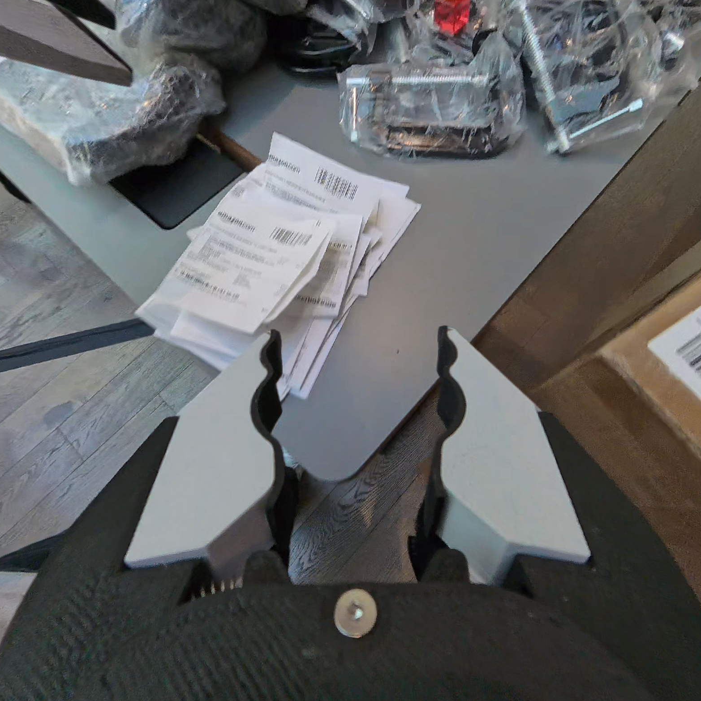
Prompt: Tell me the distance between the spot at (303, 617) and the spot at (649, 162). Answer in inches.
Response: ~79.0 in

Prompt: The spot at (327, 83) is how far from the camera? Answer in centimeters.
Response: ~39.6 cm

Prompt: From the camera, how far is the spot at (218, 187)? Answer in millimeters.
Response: ~354 mm

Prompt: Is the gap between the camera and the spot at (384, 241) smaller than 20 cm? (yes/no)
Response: No

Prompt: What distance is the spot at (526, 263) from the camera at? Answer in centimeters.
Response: ~29.9 cm

